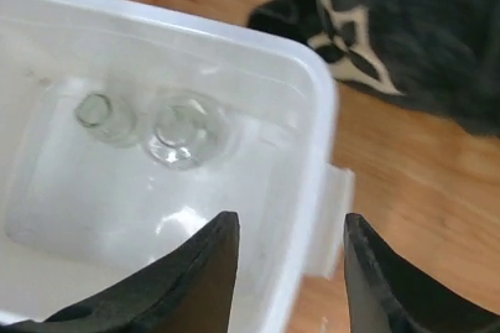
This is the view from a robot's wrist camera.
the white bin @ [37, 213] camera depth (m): 0.490
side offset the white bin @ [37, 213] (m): 0.274 left
